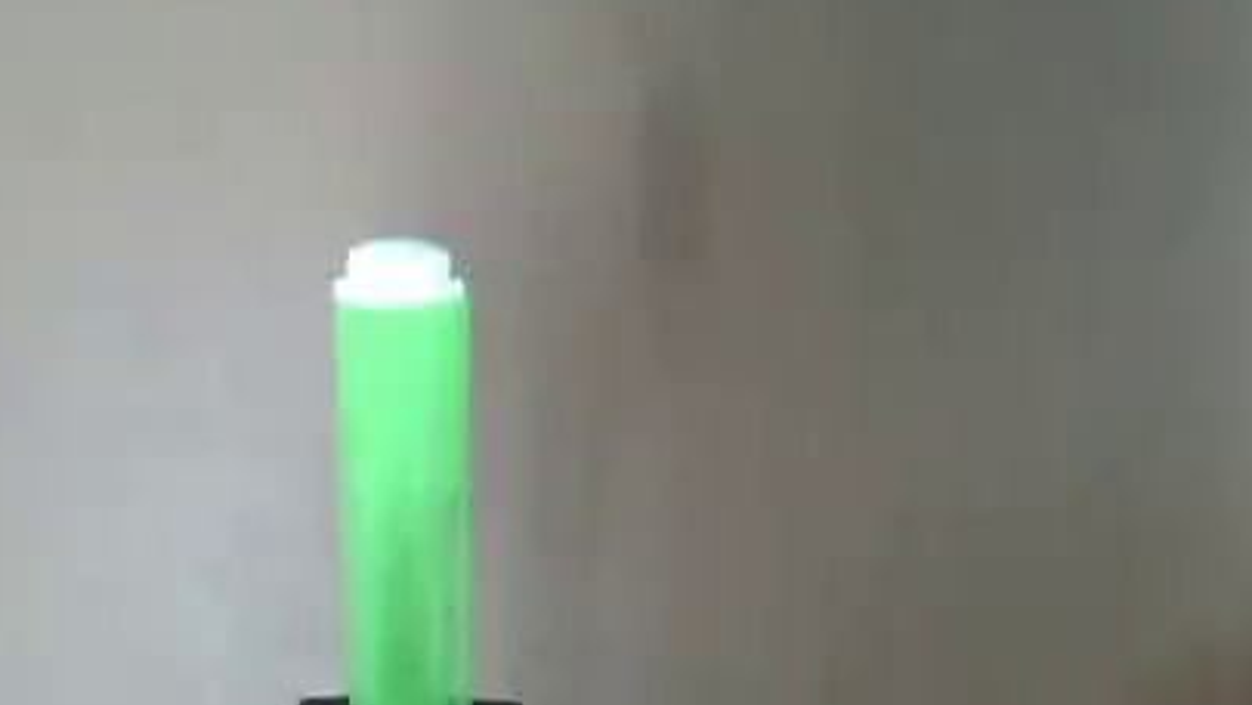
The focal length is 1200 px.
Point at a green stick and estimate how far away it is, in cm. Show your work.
Position in the image: (403, 483)
Edges: (347, 669), (468, 669)
Span in the image = 468 - 347 = 121 px
Physical span ~ 1.5 cm
Distance from the camera = focal length * physical span / span in the image = 1200 * 1.5 / 121 = 14.9 cm
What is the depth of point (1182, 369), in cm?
33.6
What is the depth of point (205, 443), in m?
0.351
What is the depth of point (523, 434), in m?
0.347
